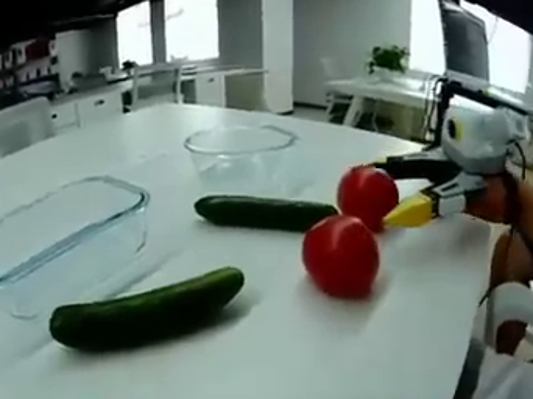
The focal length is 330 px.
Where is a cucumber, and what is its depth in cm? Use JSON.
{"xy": [169, 312], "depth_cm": 23.1}
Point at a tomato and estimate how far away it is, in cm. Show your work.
Location: (338, 243)
Edges: (341, 215), (341, 296)
Apparent size = 296 - 215 = 81 px
True size: about 6.6 cm
Depth = focal length * true size / apparent size = 330 * 6.6 / 81 = 26.9 cm
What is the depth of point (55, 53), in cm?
496.6
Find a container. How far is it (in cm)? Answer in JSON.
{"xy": [69, 242], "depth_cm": 24.5}
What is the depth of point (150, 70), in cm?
242.4
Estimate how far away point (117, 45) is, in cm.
583.7
